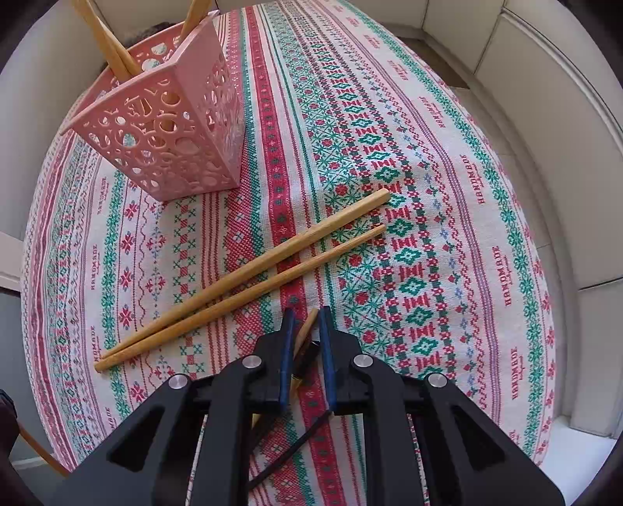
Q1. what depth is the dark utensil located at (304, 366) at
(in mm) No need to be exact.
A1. 120 millimeters.

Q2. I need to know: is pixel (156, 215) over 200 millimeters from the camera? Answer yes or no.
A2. No.

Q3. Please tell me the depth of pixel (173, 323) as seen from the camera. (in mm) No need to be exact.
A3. 130 millimeters.

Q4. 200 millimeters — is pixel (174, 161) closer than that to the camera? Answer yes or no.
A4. Yes.

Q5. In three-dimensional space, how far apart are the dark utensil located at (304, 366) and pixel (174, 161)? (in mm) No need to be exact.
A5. 135 millimeters.

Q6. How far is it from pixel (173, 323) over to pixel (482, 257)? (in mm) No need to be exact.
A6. 202 millimeters.

